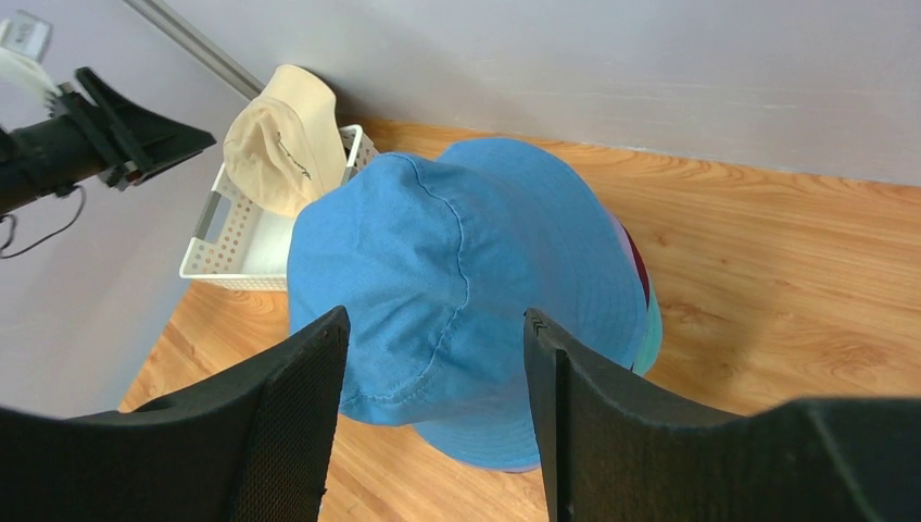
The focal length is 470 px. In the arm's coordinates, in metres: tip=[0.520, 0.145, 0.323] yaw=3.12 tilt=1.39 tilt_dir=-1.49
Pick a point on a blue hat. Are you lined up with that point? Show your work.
Blue hat: at (465, 238)
Going straight down, the gripper lands at: (620, 439)
Gap right in the image ≈ -0.017 m
Gap up in the image ≈ 0.065 m
Image right, in the arm's axes = (cos(yaw), sin(yaw)) = (cos(3.12), sin(3.12)) = (-1.000, 0.022)
Image up, in the arm's axes = (-sin(yaw), cos(yaw)) = (-0.022, -1.000)
Move = gap right × image right + gap up × image up = -0.017 × (-1.000, 0.022) + 0.065 × (-0.022, -1.000) = (0.016, -0.065) m
Goal = tip + move = (0.520, 0.145) + (0.016, -0.065) = (0.536, 0.080) m
Distance to move = √(0.016² + (-0.065)²) = 0.067 m
Lined up (within 0.02 m)? 0.067 ≥ 0.02, so no
